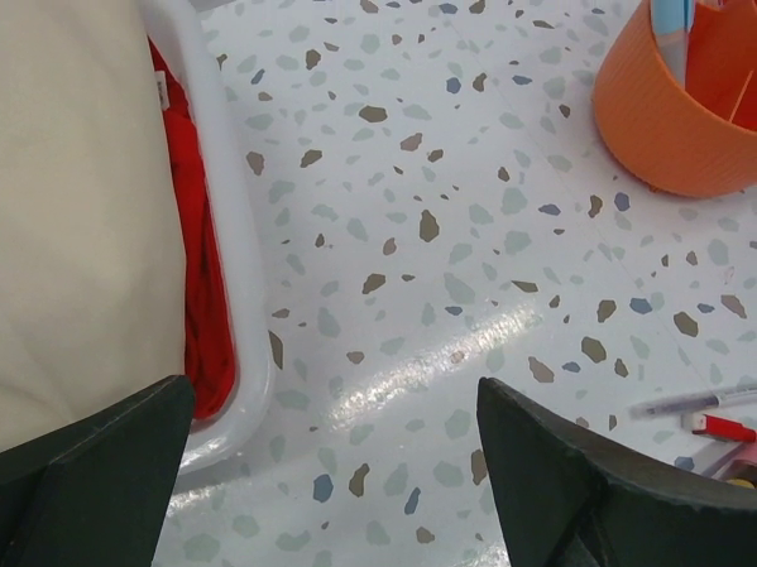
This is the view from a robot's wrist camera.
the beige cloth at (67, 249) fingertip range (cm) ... 12.4
